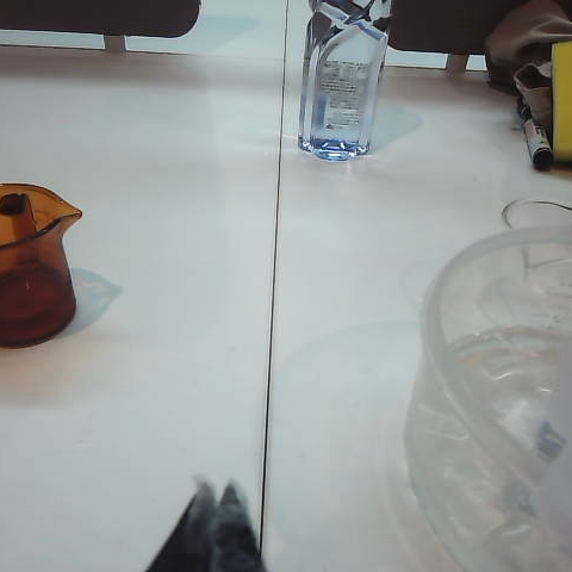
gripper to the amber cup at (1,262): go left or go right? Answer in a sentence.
To line up with the amber cup at (1,262), the gripper must shift left.
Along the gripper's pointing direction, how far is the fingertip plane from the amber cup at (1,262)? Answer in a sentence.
The forward offset of the amber cup at (1,262) from the gripper's fingertips along the approach axis is 14.3 centimeters.
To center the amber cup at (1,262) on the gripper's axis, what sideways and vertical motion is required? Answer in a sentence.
The alignment correction needed for the amber cup at (1,262) in gripper coordinates is 11.1 centimeters left and 3.5 centimeters down.
